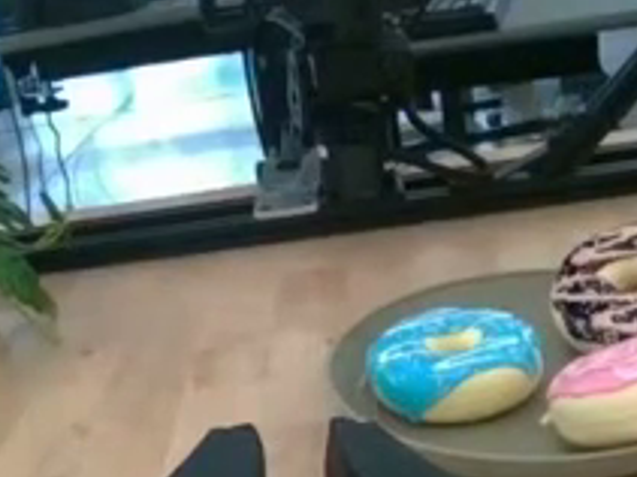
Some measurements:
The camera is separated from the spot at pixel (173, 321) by 61.7 centimeters.
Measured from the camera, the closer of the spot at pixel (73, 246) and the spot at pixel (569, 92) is the spot at pixel (73, 246).
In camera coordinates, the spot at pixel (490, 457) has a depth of 40.0 centimeters.
